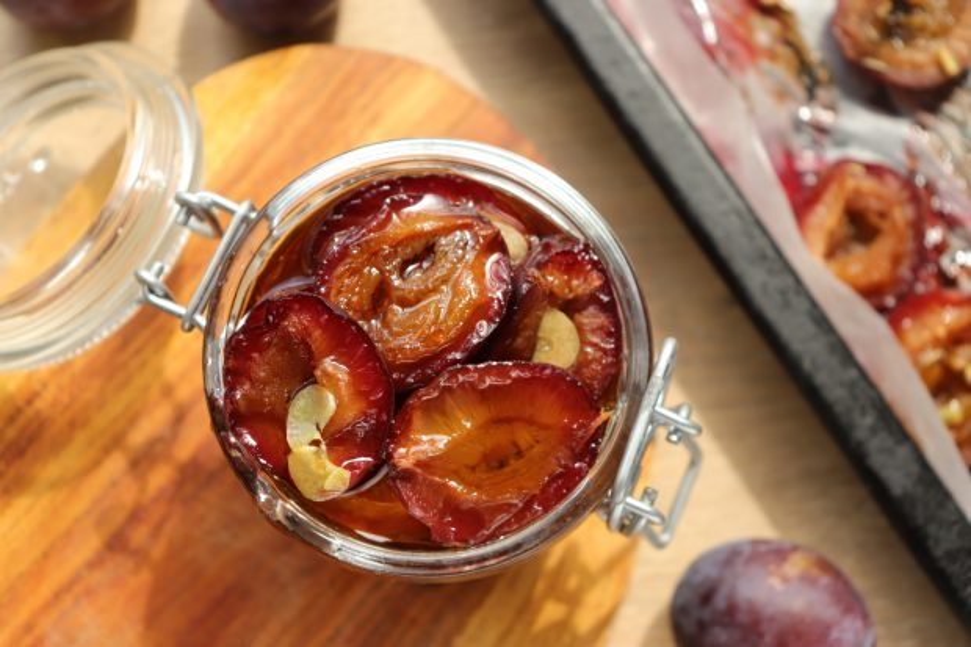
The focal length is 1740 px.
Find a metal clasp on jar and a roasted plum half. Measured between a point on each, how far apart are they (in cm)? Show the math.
Metal clasp on jar: at (633, 458), depth ≈ 36.0 cm
Roasted plum half: at (492, 448), depth ≈ 35.6 cm
Difference across the image ≈ 2.9 cm
Depth difference = 36.0 − 35.6 = 0.4 cm
Straight-line distance = √(difference across the image² + depth difference²) = √(2.9² + 0.4²) = 2.9 cm
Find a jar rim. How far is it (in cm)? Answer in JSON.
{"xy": [517, 187], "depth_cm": 38.9}
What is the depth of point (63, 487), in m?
0.425
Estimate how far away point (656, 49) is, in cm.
47.1
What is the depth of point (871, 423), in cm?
44.0
